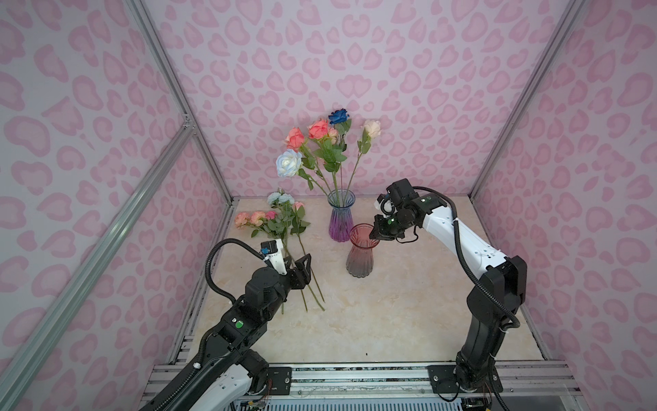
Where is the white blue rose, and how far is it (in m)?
(288, 163), 0.704 m
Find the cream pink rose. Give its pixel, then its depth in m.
(372, 128), 0.868 m
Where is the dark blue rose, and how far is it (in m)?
(340, 118), 0.870 m
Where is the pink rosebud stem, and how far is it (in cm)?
(299, 225), 110.6 cm
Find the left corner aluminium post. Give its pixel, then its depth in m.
(165, 60), 0.790 m
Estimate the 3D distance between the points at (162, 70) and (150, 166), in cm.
30.9
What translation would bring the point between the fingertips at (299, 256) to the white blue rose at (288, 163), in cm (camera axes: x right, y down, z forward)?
-2.6, -26.1, -3.9
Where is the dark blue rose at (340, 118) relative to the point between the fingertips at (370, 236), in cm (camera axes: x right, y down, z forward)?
-10.1, -40.1, 1.9
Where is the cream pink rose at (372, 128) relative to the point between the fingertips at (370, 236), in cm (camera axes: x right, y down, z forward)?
0.7, -36.5, 1.7
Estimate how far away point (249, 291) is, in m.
0.520
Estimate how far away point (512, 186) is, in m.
1.008
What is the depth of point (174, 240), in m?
0.890
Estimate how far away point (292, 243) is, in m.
1.073
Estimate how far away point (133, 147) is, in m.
0.714
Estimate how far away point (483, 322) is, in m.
0.521
